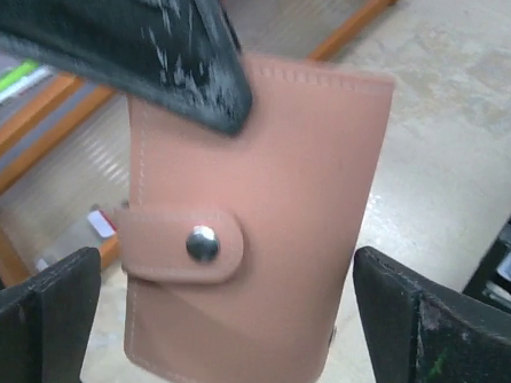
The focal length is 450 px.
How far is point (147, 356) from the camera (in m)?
0.15
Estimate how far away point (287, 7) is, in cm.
52.2
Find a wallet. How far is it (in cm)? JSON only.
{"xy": [238, 226], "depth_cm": 12.4}
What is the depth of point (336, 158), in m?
0.12
